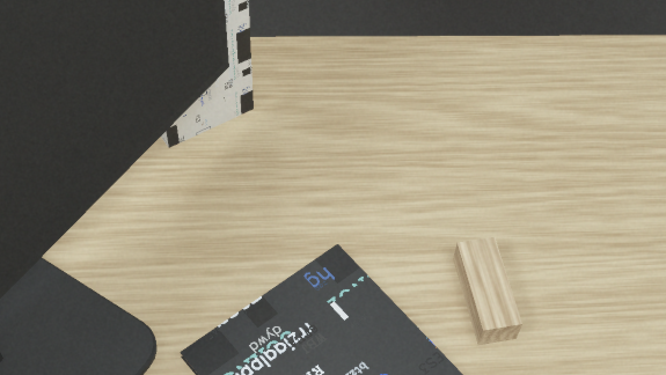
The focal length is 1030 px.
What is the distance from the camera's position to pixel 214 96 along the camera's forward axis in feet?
2.941

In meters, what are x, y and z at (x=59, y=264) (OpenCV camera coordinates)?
(-0.220, 0.062, 0.844)

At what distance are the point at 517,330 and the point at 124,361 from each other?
0.304 meters

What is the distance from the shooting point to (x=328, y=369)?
31.04 inches

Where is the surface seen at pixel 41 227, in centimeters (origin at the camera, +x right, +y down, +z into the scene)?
(-20.0, 2.8, 72.0)

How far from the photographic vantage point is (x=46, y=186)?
2.302ft

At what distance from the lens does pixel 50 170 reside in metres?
0.696

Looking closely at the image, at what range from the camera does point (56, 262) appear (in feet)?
2.774

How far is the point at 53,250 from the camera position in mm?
852

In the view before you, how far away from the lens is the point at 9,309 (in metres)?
0.809

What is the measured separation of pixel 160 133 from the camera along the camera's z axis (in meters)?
0.803

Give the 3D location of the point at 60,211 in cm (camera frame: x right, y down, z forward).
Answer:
(-18.9, 1.7, 73.2)

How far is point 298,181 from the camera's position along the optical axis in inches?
35.40
